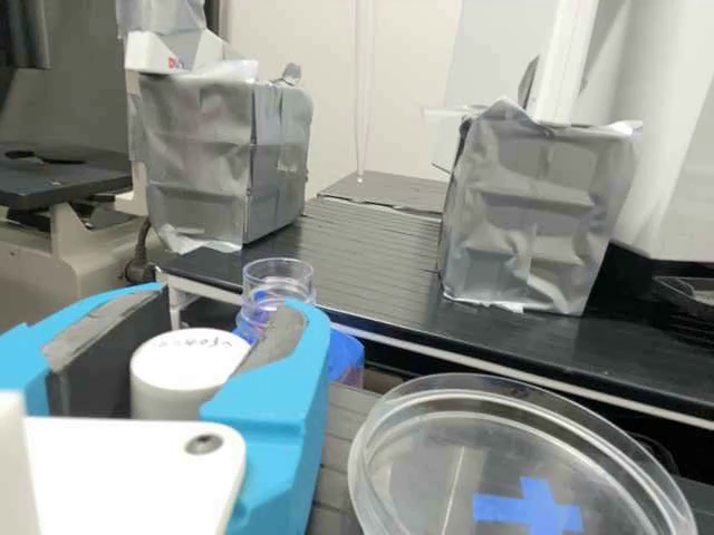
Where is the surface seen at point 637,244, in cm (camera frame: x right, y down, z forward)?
(16.9, -1.4, 30.1)

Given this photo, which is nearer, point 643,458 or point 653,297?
point 643,458

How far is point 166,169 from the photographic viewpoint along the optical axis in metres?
0.345

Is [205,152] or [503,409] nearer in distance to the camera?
[503,409]

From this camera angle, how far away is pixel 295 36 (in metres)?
1.081

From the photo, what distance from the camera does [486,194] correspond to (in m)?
0.284

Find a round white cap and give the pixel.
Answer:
(191, 373)

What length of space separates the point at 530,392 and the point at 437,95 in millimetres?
959

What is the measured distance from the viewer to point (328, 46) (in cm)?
106.5

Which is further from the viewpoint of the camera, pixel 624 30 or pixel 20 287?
pixel 20 287

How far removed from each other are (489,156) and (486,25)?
0.864 ft

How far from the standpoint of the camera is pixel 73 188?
0.369m

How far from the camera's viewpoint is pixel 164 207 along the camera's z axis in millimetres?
356

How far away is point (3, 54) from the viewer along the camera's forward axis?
0.393 m

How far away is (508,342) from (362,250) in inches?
6.00

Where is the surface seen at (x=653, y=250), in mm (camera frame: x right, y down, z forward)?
(174, -10, 293)

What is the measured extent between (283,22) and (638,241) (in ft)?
3.281

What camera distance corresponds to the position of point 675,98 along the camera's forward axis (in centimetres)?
27.9
